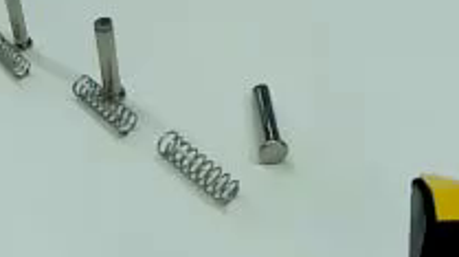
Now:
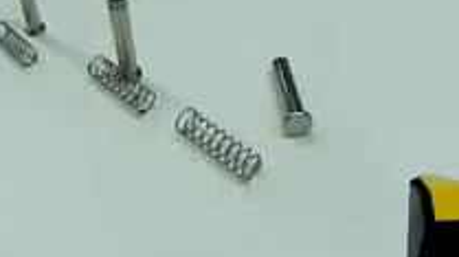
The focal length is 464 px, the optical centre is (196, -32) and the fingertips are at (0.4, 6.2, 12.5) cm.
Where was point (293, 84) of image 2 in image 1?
[271, 112]
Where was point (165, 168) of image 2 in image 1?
[147, 188]
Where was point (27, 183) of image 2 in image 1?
[18, 195]
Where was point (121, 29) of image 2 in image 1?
[106, 51]
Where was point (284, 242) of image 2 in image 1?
out of view
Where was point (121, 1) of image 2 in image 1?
[107, 24]
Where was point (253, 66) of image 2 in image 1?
[236, 90]
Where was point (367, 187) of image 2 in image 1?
[345, 213]
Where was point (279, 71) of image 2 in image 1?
[259, 98]
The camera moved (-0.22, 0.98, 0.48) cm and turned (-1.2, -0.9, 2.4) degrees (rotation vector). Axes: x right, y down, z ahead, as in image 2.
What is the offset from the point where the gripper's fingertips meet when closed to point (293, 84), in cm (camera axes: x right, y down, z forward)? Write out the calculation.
Match in image 1: (271, 112)
Lens distortion: too large to triangulate
Depth by eye: about 25.8 cm
Right of the camera: about 5.6 cm
Down from the camera: about 6.7 cm
Offset = (right, down, depth) - fingertips = (5.6, 6.7, 25.8) - (0.4, 6.2, 12.5) = (5.2, 0.5, 13.3) cm
If I closed now, would that point be between the fingertips? no
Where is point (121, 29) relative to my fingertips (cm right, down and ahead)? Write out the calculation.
Match in image 1: (106, 51)
Lens distortion: too large to triangulate
Depth by eye: about 27.1 cm
Right of the camera = (x - centre x) * depth / focal length = (121 - 196) * 27.1 / 464 = -4.4 cm
Down from the camera = (y - centre y) * depth / focal length = (29 - (-32)) * 27.1 / 464 = 3.6 cm
Offset = (right, down, depth) - fingertips = (-4.4, 3.6, 27.1) - (0.4, 6.2, 12.5) = (-4.8, -2.6, 14.6) cm
If I closed now, would that point be between the fingertips? no
